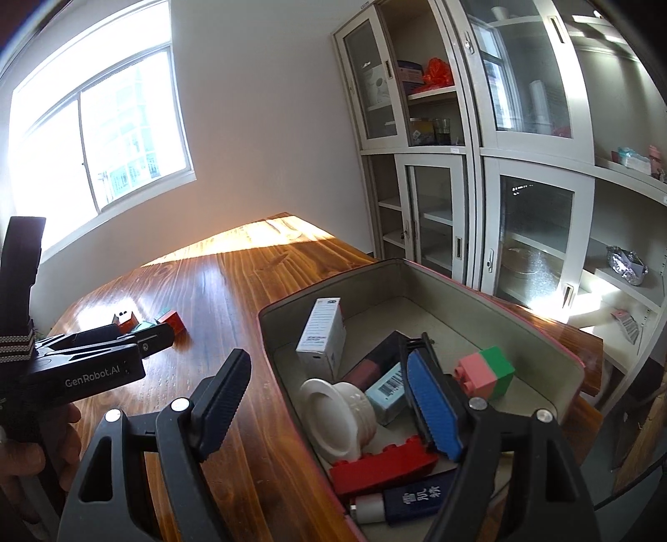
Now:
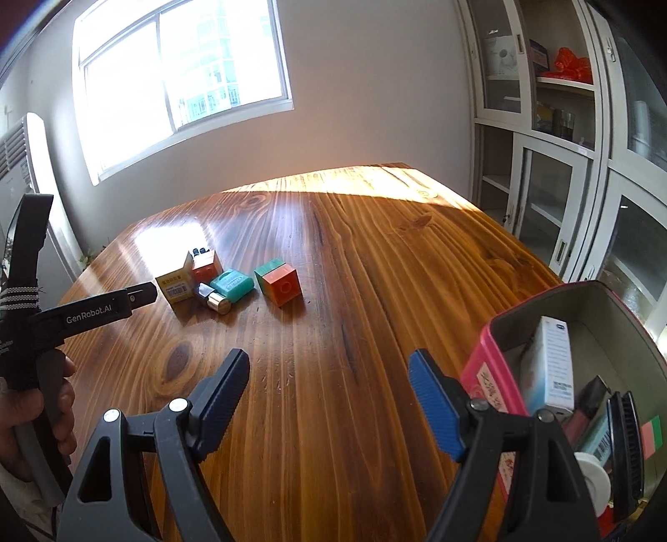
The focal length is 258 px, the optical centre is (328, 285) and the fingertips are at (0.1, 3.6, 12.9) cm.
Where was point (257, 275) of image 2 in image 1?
[156, 320]
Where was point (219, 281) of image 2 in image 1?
[135, 330]
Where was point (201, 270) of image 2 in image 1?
[123, 325]
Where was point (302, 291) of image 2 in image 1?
[186, 328]
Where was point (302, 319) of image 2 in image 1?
[184, 347]
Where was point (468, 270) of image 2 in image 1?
[301, 287]
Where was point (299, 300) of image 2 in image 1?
[183, 334]
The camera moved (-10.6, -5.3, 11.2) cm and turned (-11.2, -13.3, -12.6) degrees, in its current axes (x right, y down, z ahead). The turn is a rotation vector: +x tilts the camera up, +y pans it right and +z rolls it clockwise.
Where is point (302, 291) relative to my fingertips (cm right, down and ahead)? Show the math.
Match in image 1: (186, 328)
Lens distortion: too large to triangulate
Depth ≈ 27.9 cm
Right of the camera = (x - centre x) × depth / focal length = (302 - 328) × 27.9 / 258 = -2.8 cm
Down from the camera = (y - centre y) × depth / focal length = (291 - 285) × 27.9 / 258 = 0.6 cm
Offset = (right, down, depth) - fingertips = (-2.8, 0.6, 27.9) - (0.1, 3.6, 12.9) = (-2.9, -3.0, 15.0) cm
Would the fingertips close on that exact spot? no
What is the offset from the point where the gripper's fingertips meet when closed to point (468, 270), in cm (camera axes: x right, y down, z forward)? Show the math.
Match in image 1: (301, 287)
Lens distortion: too large to triangulate
Depth ≈ 26.9 cm
Right of the camera ≈ 16.4 cm
Down from the camera ≈ -1.7 cm
Offset = (right, down, depth) - fingertips = (16.4, -1.7, 26.9) - (0.1, 3.6, 12.9) = (16.3, -5.3, 14.0) cm
Would the fingertips close on that exact spot? no
